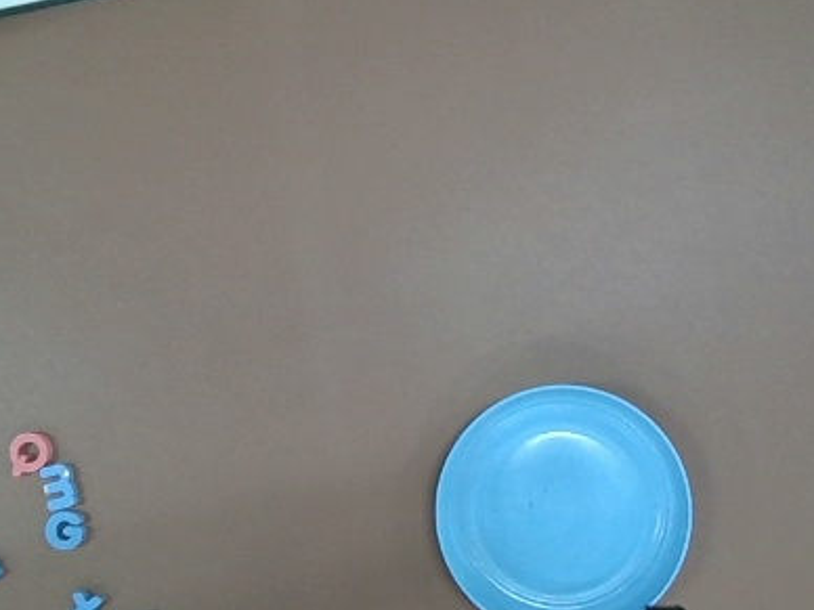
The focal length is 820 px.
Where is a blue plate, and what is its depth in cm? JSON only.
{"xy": [563, 502], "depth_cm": 64.7}
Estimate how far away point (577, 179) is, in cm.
65.8
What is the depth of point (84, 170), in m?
0.68
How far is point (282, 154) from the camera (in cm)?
67.0
